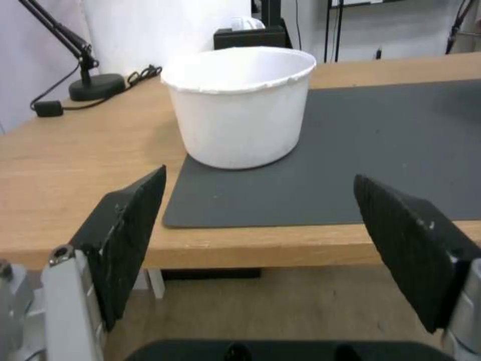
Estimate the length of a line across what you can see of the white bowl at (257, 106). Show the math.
Physical size ≈ 18.2 cm
Endpoints: (176, 113), (305, 102)
Apparent size = sqrt((305 - 176)^2 + (113 - 102)^2) = 129 px
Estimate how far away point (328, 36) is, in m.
2.673
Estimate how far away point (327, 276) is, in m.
1.185
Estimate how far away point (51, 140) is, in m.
0.481
